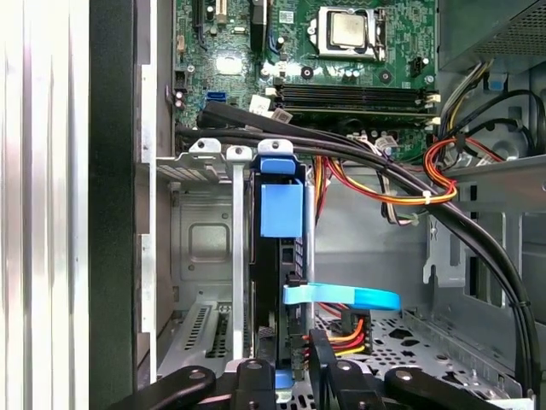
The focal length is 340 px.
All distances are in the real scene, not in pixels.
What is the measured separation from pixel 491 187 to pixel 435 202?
0.055 m

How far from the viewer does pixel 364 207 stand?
13.17 inches

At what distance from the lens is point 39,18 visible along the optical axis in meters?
0.306

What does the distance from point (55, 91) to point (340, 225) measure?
296 mm

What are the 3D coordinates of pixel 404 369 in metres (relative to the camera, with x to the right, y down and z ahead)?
(0.041, 0.050, 0.105)

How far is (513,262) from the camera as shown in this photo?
0.209 metres

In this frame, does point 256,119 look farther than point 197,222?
No

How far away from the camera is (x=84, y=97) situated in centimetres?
31.0

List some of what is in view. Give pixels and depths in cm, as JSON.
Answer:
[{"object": "green motherboard", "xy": [340, 63], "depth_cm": 31.5}]

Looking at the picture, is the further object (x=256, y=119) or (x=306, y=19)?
(x=306, y=19)

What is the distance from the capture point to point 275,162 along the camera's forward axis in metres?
0.163

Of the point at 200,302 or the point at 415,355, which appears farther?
the point at 200,302

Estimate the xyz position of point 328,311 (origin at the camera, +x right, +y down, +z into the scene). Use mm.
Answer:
(51, 93, 308)

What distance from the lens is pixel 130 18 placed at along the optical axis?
14.5cm

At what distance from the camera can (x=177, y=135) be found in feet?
0.936

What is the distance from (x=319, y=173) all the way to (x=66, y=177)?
233mm

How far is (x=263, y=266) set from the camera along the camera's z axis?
0.561ft

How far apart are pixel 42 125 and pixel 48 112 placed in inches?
0.51
